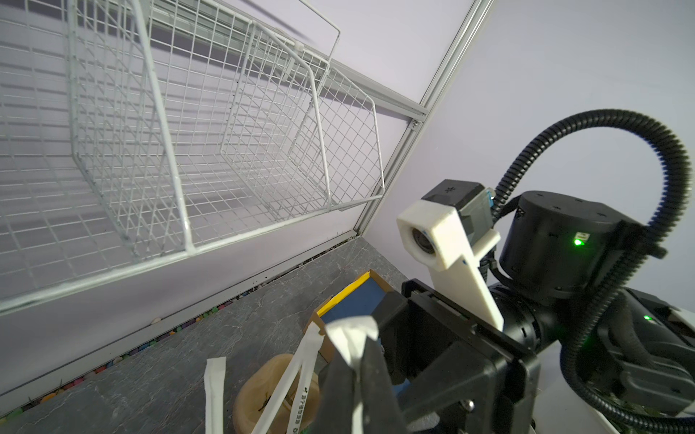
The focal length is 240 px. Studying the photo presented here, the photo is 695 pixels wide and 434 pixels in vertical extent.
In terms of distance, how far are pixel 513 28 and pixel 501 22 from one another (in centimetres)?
3.1

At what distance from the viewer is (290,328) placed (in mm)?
441

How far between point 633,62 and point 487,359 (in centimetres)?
64.7

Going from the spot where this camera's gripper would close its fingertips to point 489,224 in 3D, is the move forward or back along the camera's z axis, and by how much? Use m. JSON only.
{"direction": "forward", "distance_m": 0.050}

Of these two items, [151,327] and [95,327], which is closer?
[95,327]

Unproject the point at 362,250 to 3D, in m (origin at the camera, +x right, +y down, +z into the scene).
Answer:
(0.033, 0.104, 0.732)

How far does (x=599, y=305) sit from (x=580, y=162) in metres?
0.487

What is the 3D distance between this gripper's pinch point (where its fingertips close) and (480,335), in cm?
9.9

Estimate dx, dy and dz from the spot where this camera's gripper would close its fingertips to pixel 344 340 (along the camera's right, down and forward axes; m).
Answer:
(-0.002, -0.011, -0.013)

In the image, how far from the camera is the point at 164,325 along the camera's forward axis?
0.366 m

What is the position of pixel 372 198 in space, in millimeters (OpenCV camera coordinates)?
(23, -15, 263)

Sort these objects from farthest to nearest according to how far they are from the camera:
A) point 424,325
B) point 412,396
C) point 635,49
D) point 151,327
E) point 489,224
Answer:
point 635,49
point 151,327
point 424,325
point 489,224
point 412,396

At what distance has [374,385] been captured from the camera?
0.069 metres

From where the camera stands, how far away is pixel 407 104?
543 mm

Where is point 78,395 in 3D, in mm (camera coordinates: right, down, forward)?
(-305, 190, 272)

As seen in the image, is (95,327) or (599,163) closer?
(95,327)

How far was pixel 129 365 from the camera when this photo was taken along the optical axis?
30.9cm

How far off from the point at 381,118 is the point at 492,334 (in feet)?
1.619

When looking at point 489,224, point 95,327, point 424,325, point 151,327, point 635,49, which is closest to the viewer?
point 489,224

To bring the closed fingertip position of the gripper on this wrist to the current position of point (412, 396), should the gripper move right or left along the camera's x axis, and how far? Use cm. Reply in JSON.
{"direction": "right", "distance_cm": 3.1}

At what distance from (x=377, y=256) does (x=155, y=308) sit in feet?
1.747

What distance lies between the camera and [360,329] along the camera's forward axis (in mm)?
84

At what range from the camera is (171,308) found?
0.379 m

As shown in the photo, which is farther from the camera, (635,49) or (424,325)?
(635,49)

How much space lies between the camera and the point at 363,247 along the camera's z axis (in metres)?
0.748

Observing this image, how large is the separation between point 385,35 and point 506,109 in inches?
14.01

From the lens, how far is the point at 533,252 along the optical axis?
17.3 cm
